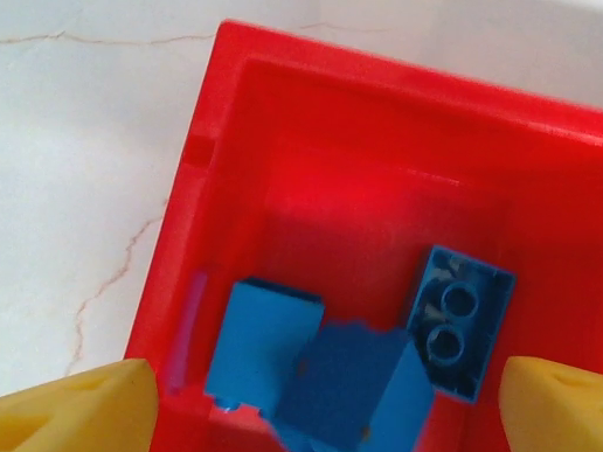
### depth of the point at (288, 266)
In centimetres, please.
The point at (288, 266) sits about 18.5 centimetres away.

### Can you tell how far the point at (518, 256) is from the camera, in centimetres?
The camera is 16.6 centimetres from the point at (518, 256).

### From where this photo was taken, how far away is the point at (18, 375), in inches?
Estimated at 7.5 inches.

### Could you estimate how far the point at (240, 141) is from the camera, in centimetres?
I'd say 13.2 centimetres.

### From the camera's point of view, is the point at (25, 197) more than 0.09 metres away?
Yes.

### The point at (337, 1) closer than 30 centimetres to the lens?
Yes.

